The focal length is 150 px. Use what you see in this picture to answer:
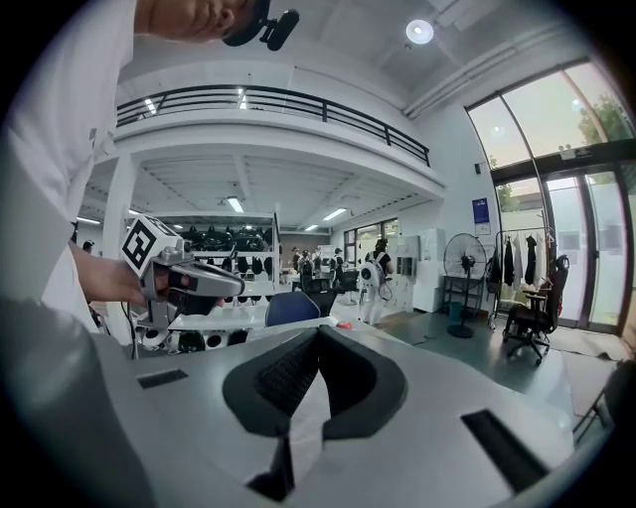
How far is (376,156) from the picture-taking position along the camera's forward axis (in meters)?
1.958

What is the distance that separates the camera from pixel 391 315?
2.811 m

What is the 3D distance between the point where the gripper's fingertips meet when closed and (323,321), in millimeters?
836

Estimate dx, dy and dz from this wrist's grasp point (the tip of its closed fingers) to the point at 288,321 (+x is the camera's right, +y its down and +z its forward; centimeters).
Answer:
(-22.4, 49.0, 99.9)

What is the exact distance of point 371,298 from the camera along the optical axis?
2558 mm

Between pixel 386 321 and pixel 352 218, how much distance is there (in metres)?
3.816

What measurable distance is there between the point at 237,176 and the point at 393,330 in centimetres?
384.8

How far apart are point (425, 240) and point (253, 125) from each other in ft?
11.853

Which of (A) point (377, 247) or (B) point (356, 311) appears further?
(B) point (356, 311)

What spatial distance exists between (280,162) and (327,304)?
2.247 meters

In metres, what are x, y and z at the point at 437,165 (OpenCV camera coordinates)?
(2.774, -2.041, 2.640)

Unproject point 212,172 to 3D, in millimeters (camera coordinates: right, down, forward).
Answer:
(-1909, -1460, 2185)

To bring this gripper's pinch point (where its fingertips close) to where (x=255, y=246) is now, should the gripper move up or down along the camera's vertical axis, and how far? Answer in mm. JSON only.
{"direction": "up", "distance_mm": 123}

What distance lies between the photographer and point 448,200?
2.519 m

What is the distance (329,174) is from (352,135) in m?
0.900

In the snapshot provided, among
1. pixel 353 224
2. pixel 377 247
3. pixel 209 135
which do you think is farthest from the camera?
pixel 353 224

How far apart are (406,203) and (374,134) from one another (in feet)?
6.611

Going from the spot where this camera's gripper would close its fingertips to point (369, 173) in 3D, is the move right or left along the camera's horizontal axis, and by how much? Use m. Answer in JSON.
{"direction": "right", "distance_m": 0.783}

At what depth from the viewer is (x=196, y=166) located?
1914mm

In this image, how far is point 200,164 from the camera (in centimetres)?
188.2

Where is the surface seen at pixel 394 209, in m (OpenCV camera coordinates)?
(2.170, -1.235, 3.942)

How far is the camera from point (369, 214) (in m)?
4.945

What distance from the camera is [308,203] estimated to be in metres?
4.143

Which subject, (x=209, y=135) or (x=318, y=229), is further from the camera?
(x=318, y=229)

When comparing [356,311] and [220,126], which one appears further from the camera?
[356,311]

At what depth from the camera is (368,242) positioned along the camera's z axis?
507.5cm

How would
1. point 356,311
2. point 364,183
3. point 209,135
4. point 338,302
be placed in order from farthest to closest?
point 338,302, point 356,311, point 364,183, point 209,135
